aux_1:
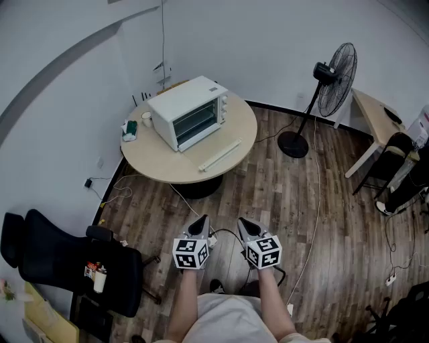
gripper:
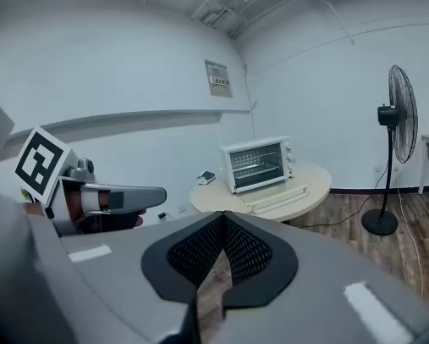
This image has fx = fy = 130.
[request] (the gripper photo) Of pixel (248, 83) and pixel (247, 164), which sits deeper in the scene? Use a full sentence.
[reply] Looking at pixel (248, 83) and pixel (247, 164), the one further back is pixel (248, 83).
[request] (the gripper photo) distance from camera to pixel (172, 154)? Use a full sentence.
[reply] Pixel (172, 154) has a depth from the camera of 135.5 centimeters.
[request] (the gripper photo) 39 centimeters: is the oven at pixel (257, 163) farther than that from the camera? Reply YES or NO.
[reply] YES
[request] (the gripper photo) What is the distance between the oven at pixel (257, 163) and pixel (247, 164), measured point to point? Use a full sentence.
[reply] The distance from the oven at pixel (257, 163) to pixel (247, 164) is 8.4 centimeters.
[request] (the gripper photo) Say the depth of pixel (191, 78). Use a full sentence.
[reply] The depth of pixel (191, 78) is 124.9 centimeters.
